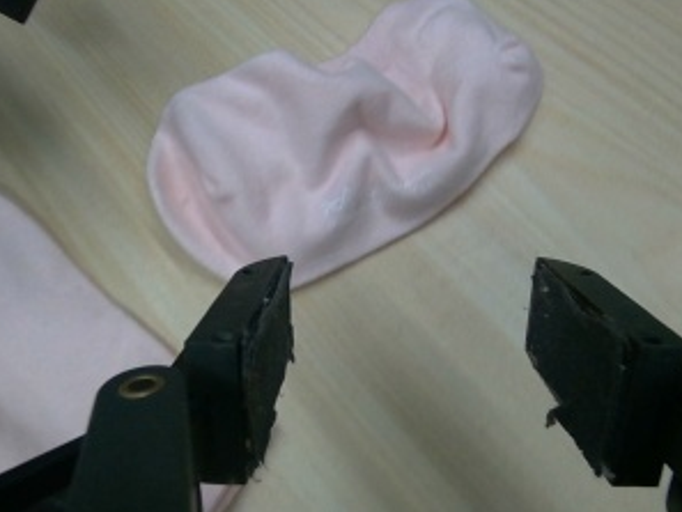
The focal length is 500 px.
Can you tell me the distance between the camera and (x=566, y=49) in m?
0.195

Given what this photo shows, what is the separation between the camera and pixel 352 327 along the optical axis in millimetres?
163

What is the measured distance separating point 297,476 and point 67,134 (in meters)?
0.156

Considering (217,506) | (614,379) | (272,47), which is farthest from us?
(272,47)

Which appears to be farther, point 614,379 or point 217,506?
point 217,506

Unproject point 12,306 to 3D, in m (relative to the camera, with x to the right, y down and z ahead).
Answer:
(-0.113, 0.017, 0.177)

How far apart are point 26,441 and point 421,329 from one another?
127 millimetres

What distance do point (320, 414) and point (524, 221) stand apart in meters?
0.095

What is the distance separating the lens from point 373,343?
161mm

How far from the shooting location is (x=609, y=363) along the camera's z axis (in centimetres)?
6.9

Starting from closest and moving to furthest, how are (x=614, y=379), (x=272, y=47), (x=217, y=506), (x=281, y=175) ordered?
(x=614, y=379)
(x=217, y=506)
(x=281, y=175)
(x=272, y=47)

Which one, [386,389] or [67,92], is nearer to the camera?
[386,389]

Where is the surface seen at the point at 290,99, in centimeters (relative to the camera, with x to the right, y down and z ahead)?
(-1.6, -5.1, 16.6)

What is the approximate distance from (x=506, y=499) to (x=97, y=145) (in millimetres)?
190

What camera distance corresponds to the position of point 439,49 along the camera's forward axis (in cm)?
19.9

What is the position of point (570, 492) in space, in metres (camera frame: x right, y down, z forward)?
(0.067, 0.069, 0.140)

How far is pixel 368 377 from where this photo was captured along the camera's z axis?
0.516 ft

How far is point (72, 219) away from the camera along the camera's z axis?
0.615ft

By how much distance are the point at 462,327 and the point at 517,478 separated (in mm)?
48

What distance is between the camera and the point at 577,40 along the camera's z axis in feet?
0.642

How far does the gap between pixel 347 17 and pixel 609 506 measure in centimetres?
20.1

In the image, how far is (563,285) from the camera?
0.085 meters

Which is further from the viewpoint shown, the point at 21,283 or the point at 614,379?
the point at 21,283
